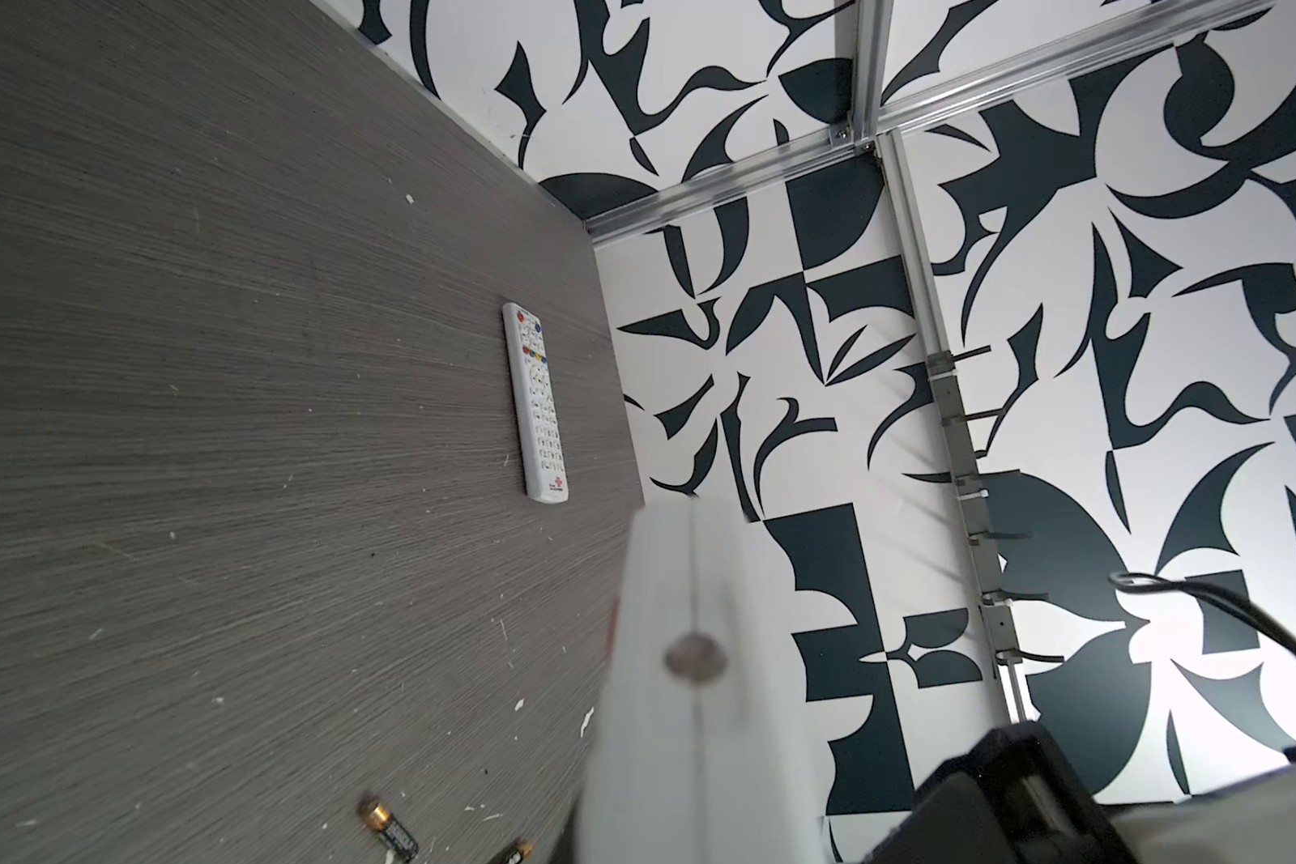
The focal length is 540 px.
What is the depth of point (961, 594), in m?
0.76
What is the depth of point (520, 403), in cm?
51.1
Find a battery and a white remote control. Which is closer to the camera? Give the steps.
Battery: at (376, 815), depth ≈ 29.3 cm
White remote control: at (522, 325), depth ≈ 53.0 cm
Comparison: 29.3 < 53.0
Answer: battery
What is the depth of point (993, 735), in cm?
14.7
